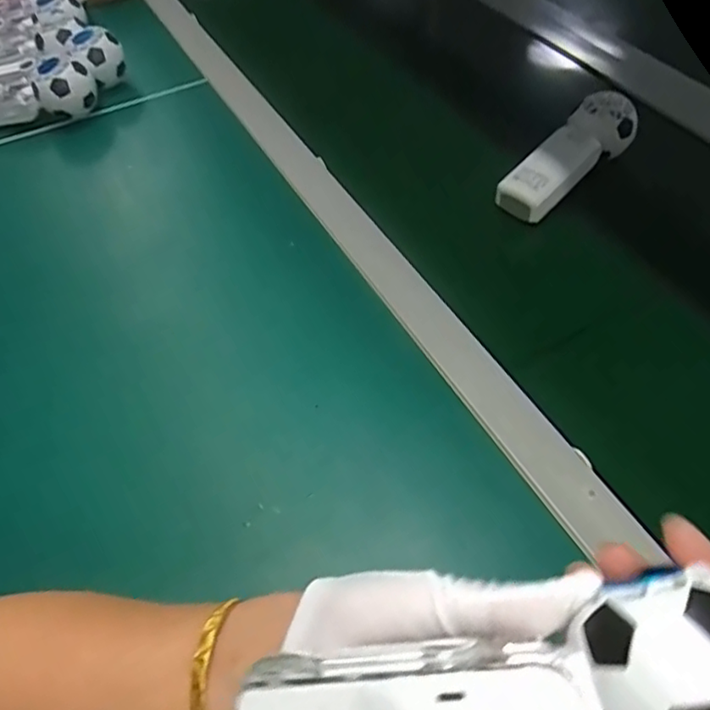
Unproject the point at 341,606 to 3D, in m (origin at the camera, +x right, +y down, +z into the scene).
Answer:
(-0.005, 0.098, 0.236)

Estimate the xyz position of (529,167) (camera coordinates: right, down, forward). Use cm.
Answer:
(16.2, -17.4, 55.7)

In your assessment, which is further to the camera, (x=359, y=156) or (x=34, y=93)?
(x=359, y=156)

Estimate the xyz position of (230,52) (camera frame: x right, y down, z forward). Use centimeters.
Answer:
(-21.8, -53.2, 106.0)

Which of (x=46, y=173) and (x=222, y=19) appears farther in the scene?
(x=222, y=19)

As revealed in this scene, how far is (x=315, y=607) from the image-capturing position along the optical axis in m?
0.24

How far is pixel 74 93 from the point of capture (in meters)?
0.65

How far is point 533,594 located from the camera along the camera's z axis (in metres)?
0.21

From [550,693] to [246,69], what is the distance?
3.844 ft

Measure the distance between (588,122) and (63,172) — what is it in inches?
20.31

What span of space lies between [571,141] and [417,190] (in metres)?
1.34

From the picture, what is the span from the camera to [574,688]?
0.19 metres

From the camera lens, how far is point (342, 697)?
185mm

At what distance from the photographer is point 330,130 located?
153.0cm

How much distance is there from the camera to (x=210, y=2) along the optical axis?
97.8 cm

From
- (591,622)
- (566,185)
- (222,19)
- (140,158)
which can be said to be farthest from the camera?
(222,19)

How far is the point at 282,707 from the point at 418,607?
0.06 m

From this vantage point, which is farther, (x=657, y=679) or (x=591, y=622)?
(x=591, y=622)

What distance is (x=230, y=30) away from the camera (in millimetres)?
1087

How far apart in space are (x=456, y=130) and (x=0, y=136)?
137.9cm

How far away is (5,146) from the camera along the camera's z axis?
668 millimetres

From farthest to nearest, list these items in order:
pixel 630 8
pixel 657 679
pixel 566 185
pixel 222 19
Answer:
pixel 630 8 → pixel 222 19 → pixel 566 185 → pixel 657 679

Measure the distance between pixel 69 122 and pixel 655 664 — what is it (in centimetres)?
73.4
